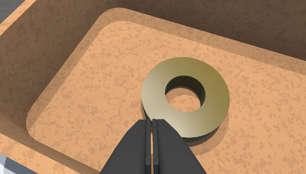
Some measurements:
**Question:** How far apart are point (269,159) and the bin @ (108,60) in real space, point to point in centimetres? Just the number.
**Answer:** 16.3

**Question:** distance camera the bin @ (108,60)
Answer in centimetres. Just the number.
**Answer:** 18.6

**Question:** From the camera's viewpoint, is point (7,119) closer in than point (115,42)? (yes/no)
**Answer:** yes

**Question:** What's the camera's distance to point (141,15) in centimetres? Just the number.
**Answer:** 21.3

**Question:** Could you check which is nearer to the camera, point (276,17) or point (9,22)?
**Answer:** point (9,22)

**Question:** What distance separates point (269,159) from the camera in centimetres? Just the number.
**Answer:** 14.2

